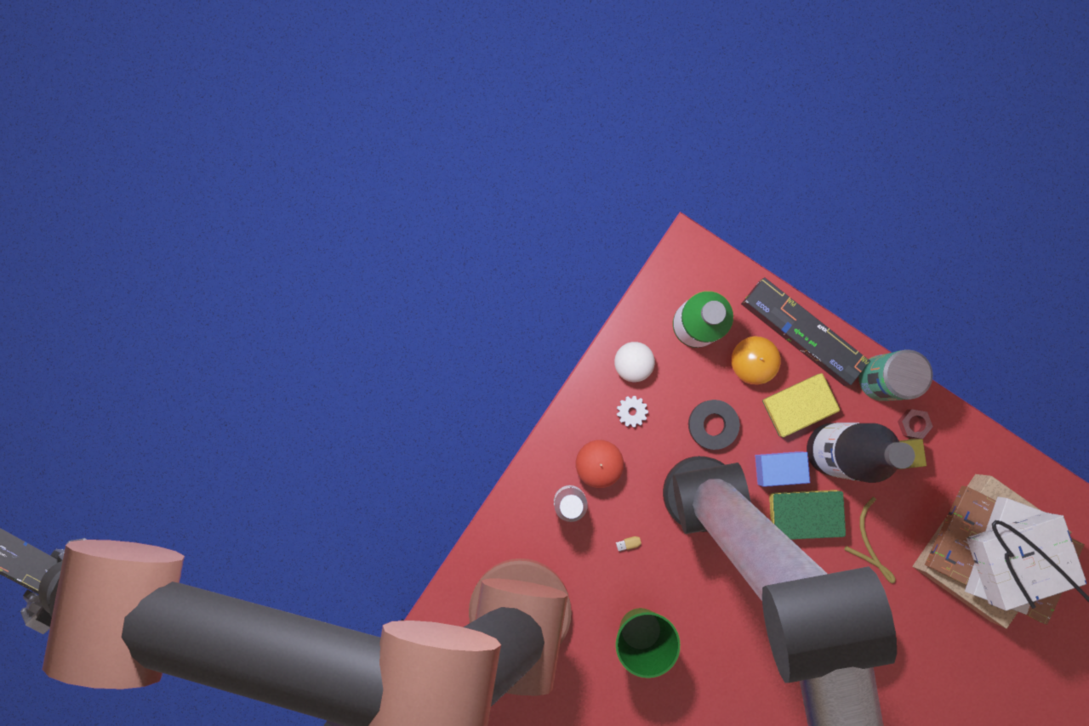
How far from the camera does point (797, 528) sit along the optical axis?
151.5 cm

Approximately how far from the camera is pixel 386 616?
219.2 cm

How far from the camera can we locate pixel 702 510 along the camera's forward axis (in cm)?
132.8

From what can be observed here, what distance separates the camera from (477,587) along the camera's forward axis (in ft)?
4.95

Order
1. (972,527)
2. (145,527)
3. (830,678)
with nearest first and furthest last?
1. (830,678)
2. (972,527)
3. (145,527)

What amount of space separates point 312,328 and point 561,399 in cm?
84.5

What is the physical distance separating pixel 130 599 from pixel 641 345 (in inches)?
30.32

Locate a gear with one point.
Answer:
[636, 406]

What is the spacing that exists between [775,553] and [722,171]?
4.463 ft

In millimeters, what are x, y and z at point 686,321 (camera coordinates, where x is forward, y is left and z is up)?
(1440, -189, 55)

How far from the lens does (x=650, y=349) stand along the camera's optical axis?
1527 millimetres

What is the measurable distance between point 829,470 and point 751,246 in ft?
2.81

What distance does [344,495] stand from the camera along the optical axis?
7.237 feet

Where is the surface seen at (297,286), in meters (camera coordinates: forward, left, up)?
(2.230, 0.510, 0.159)

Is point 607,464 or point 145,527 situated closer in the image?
point 607,464

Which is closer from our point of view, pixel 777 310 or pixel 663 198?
pixel 777 310

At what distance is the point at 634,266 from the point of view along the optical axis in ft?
7.32

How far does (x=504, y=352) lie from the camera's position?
7.290 feet
